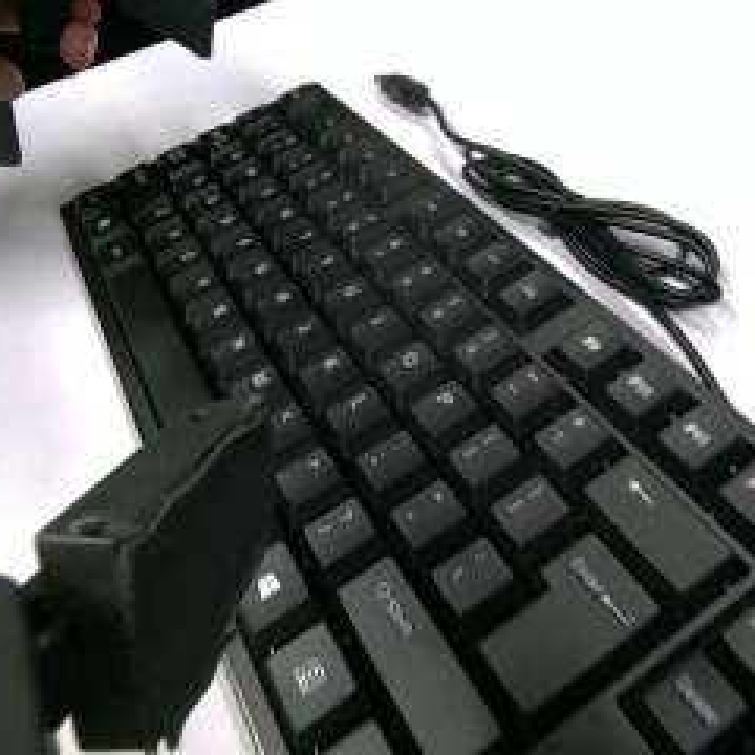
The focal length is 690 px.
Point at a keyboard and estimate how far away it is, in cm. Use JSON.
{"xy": [545, 586], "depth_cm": 14.2}
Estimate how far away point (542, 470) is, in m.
0.164
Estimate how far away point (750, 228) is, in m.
0.230
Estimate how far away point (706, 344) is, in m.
0.200
